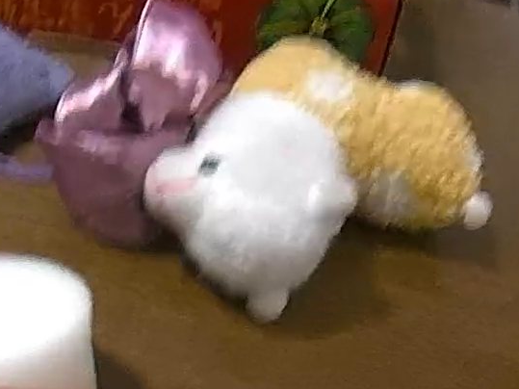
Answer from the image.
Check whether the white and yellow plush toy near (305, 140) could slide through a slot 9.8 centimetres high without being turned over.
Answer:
Yes
